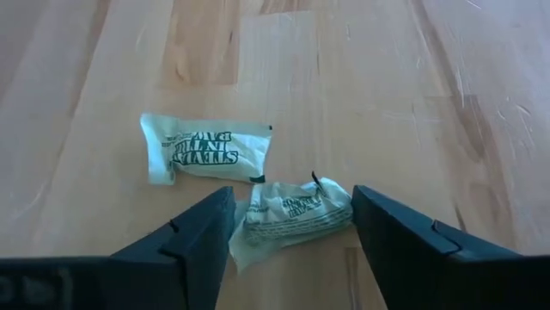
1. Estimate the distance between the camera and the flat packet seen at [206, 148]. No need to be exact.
~115 mm
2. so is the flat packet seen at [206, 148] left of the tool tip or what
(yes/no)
Yes
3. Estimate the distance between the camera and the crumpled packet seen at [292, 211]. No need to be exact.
~102 mm
